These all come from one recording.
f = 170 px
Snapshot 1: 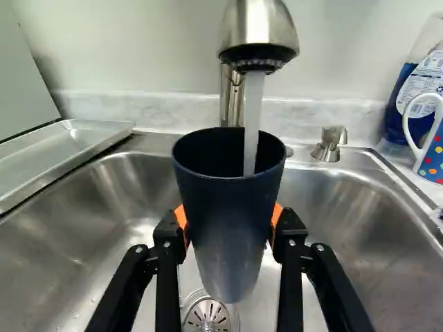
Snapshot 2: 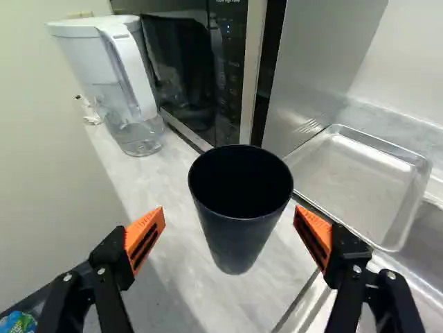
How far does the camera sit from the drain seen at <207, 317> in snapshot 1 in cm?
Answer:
Roughly 30.2 centimeters from the viewpoint.
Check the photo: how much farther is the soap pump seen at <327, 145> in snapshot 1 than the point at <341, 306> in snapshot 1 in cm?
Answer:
Around 23.5 centimeters, I think.
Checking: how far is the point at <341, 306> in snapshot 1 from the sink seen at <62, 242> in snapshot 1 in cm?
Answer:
I get 39.7 centimeters.
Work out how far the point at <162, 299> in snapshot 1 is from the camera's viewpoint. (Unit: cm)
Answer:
Roughly 8.9 centimeters from the viewpoint.
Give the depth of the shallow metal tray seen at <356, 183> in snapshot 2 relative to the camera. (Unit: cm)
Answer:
Maybe 35.5 centimeters.
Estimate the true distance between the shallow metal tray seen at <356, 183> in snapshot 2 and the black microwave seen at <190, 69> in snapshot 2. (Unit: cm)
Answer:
It's about 40.1 centimeters.
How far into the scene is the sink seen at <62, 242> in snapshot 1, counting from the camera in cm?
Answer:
Somewhere near 27.9 centimeters.
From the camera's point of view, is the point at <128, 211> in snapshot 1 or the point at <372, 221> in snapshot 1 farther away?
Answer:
The point at <128, 211> in snapshot 1 is more distant.
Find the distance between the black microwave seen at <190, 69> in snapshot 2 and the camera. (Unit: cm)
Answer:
The depth is 27.7 centimeters.
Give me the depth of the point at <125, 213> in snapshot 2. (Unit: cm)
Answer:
Roughly 31.4 centimeters.
